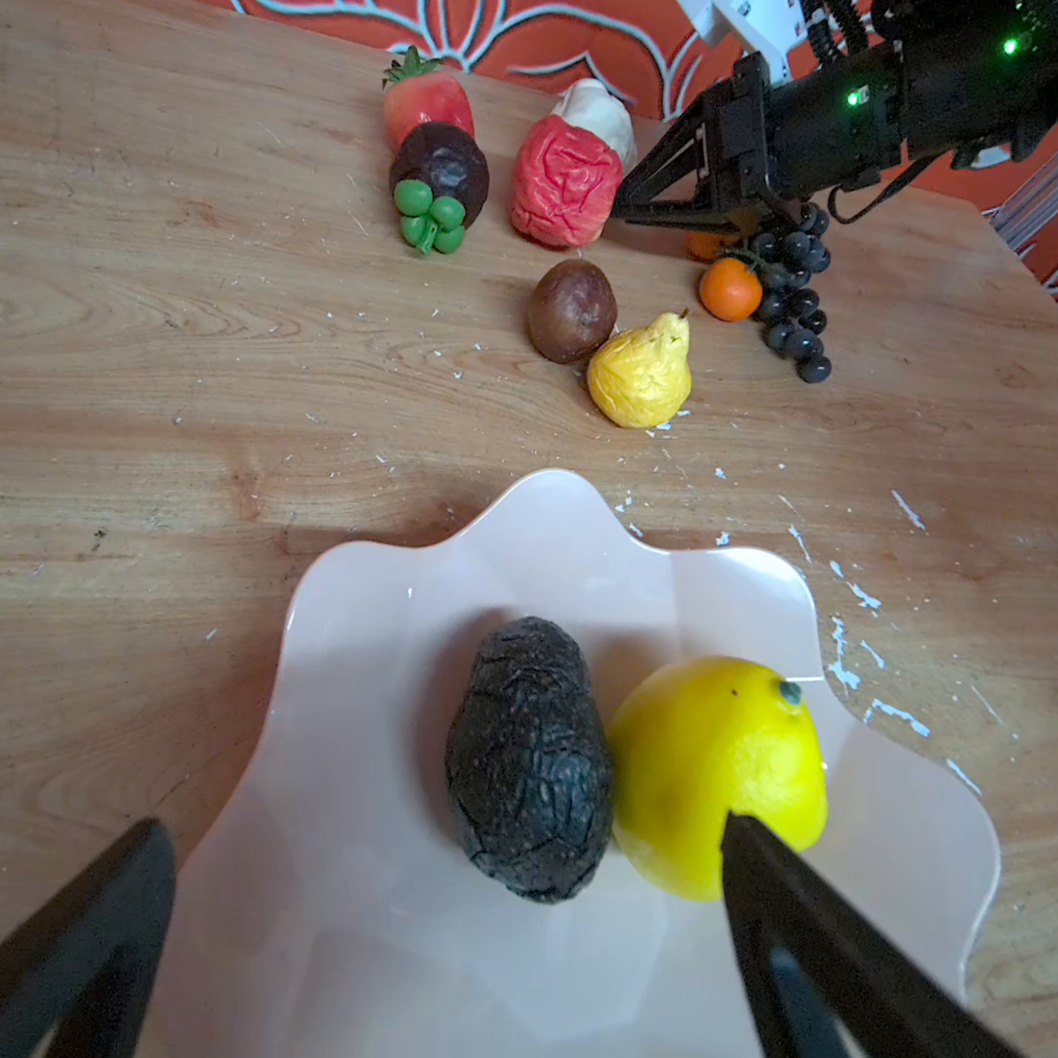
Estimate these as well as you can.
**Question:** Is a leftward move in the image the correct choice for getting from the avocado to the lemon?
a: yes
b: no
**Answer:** b: no

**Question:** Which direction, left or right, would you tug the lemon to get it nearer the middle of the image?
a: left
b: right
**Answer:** a: left

